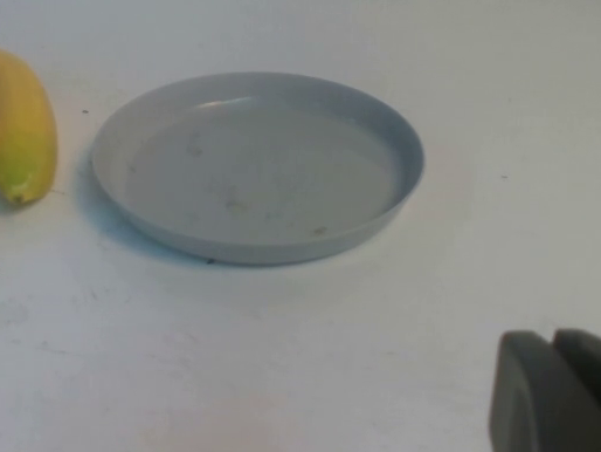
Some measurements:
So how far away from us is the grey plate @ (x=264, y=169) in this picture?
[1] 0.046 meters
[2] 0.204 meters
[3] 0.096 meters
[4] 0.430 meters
4
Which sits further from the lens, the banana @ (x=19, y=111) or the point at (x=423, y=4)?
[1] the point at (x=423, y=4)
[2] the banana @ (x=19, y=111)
1
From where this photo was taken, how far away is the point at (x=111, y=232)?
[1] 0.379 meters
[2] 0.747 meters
1
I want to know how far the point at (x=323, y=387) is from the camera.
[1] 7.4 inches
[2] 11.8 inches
2
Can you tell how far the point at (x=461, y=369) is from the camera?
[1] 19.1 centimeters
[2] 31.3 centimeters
2
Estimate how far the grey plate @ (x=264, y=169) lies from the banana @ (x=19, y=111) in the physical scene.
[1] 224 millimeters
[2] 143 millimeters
2
